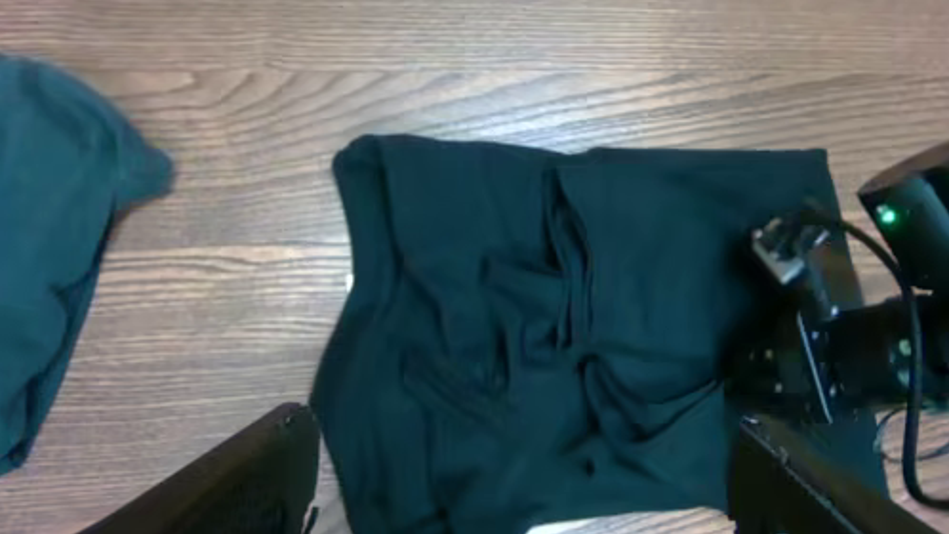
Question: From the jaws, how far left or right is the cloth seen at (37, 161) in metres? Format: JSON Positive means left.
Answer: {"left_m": 0.291}

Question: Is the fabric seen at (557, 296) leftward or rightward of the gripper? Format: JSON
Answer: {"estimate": "right"}

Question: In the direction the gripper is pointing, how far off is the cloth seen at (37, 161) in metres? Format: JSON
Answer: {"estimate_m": 0.269}

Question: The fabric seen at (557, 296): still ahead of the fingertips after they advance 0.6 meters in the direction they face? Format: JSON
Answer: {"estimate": false}

